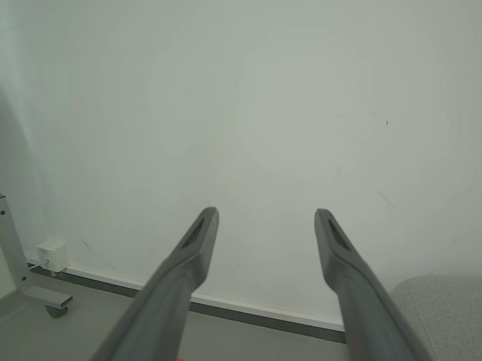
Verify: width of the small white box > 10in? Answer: no
